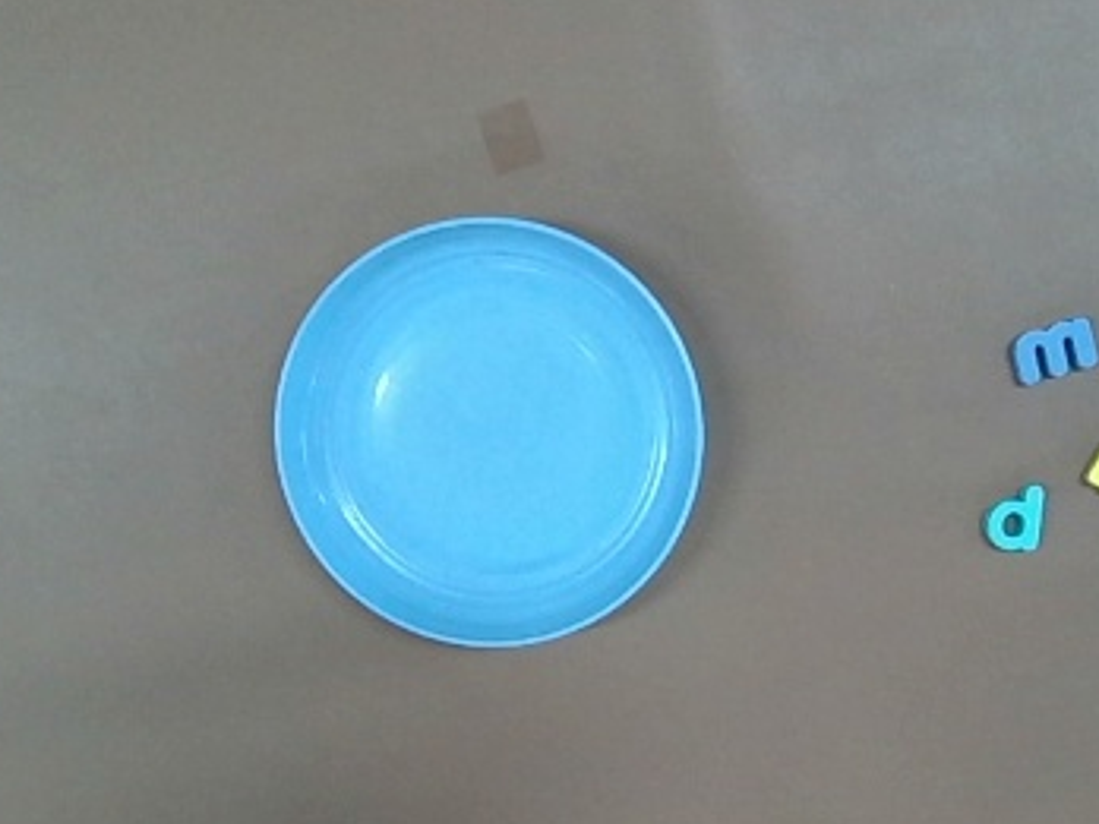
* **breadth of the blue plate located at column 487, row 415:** 19.6 centimeters
